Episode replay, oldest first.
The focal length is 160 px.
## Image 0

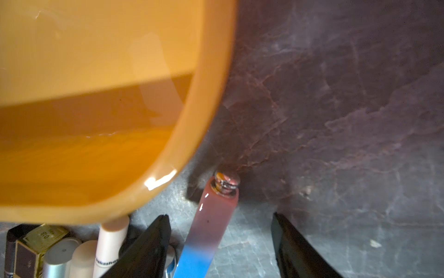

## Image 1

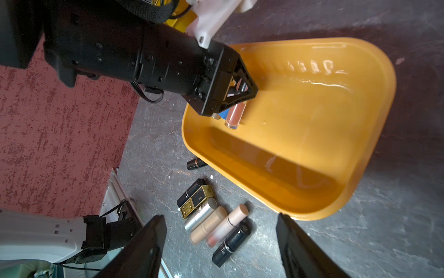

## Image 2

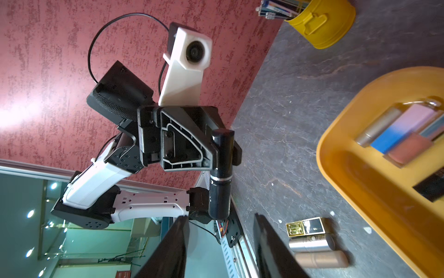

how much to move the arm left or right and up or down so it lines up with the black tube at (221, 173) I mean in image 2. 0.1 centimeters to the right, then 0.6 centimeters up
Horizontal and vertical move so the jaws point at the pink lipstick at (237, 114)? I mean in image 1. 2.8 centimeters to the right, then 0.1 centimeters up
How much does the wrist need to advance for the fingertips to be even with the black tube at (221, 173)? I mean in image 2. ~3.8 centimeters
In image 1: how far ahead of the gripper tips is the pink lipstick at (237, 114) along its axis ~18.6 centimeters
